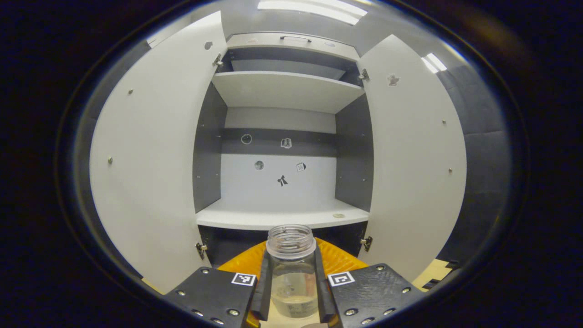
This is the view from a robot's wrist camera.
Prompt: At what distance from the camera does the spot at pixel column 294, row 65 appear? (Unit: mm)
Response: 187 mm.

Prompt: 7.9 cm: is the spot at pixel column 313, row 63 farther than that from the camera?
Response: Yes.

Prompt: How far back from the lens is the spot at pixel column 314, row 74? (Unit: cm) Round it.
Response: 21 cm.

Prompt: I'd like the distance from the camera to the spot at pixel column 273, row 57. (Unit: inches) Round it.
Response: 6 in.

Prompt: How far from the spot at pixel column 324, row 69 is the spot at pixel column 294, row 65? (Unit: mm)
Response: 53 mm.

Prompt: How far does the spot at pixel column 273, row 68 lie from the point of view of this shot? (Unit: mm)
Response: 195 mm.

